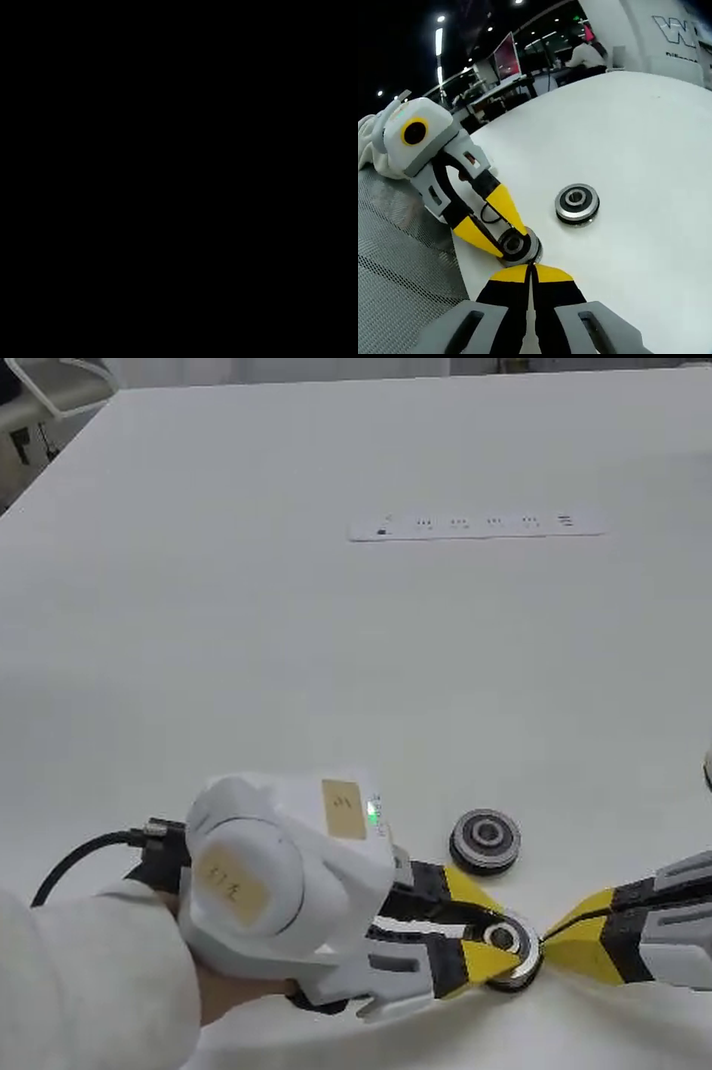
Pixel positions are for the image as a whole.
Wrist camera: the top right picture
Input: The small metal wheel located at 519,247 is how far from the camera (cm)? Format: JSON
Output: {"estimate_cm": 12}
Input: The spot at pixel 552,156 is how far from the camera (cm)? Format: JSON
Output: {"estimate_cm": 24}
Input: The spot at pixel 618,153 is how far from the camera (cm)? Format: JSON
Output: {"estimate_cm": 19}
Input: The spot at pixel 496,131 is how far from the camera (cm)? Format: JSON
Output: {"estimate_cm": 45}
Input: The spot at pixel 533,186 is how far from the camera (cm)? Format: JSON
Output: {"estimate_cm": 21}
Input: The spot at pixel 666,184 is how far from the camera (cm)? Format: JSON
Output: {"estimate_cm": 13}
